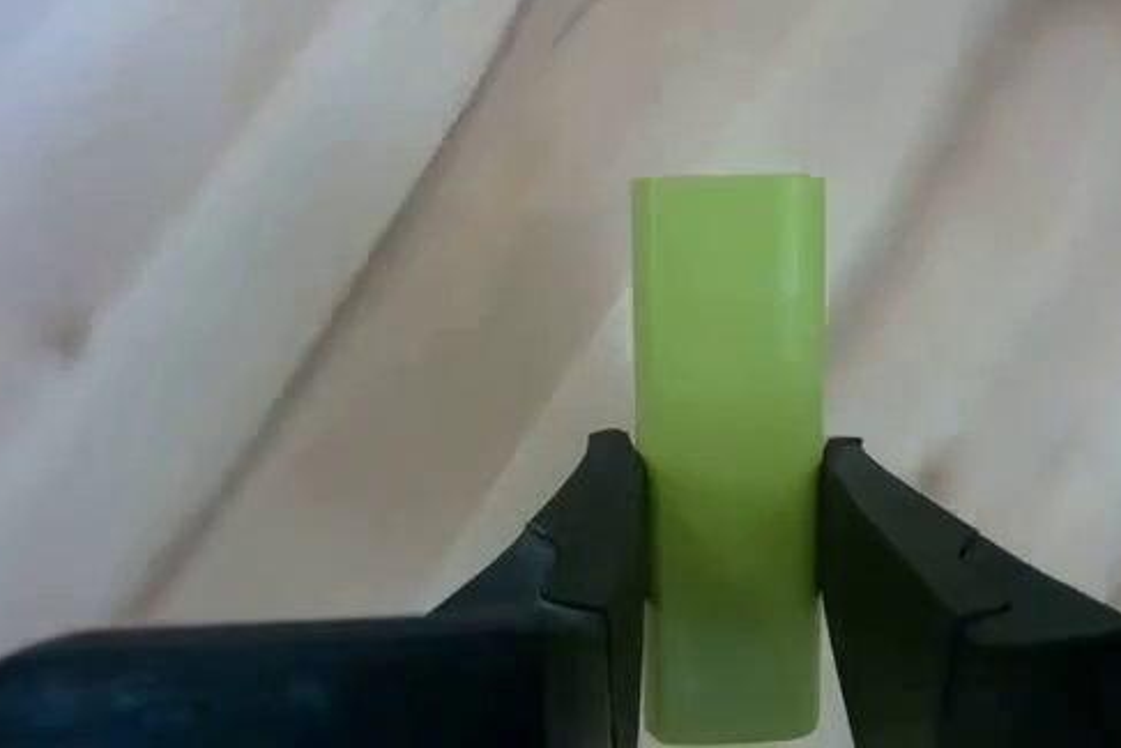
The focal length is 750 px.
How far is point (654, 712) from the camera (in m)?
0.095
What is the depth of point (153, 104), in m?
0.157
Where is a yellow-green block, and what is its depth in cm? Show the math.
Pixel: (726, 229)
Edge pixels: (645, 459), (818, 459)
Size in pixels = 818 - 645 = 173 px
Physical size: about 2.2 cm
Depth = focal length * physical size / size in pixels = 750 * 2.2 / 173 = 9.5 cm
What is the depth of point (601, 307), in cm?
17.4
